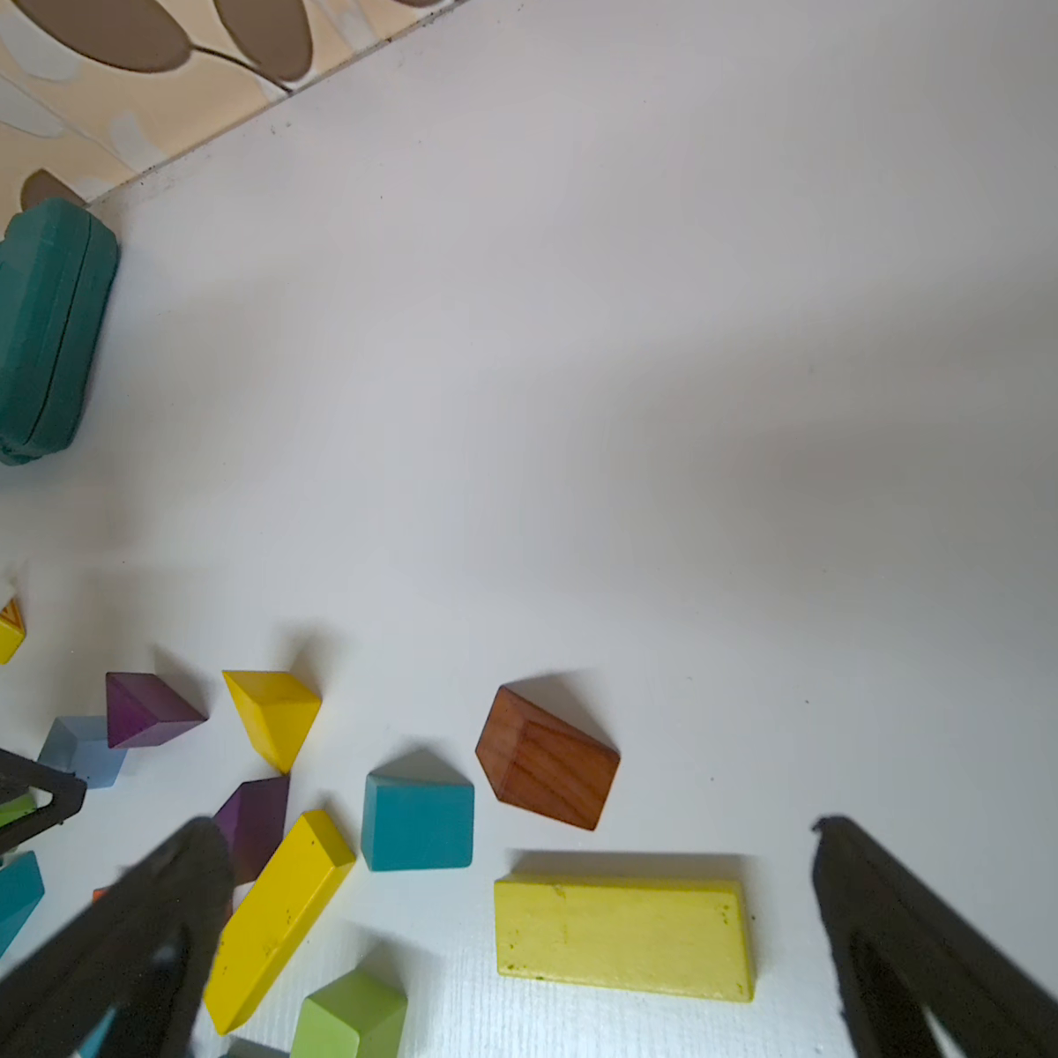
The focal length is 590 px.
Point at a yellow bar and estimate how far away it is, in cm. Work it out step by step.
Position in the image: (623, 935)
Endpoints: (496, 935), (745, 941)
Apparent size = √((745 - 496)² + (941 - 935)²) = 249 px
Physical size ≈ 8.7 cm
Distance from the camera = focal length × physical size / apparent size = 590 × 8.7 / 249 = 20.6 cm
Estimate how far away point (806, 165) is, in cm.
25.8
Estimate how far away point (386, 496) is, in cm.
31.2
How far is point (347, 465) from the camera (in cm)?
33.0
